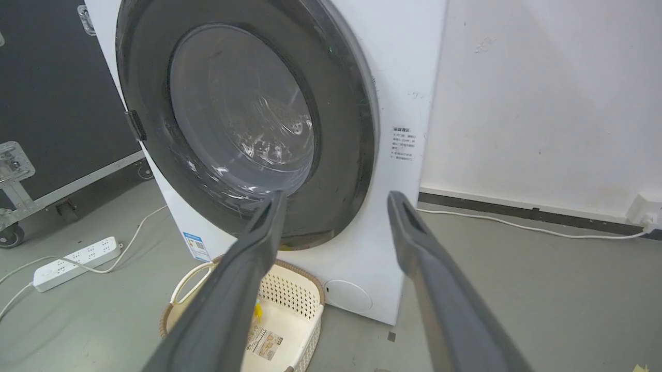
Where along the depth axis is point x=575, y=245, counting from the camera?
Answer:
about 760 millimetres
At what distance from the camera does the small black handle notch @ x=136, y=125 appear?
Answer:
about 479 millimetres
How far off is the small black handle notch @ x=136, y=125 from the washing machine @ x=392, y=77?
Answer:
about 481 millimetres
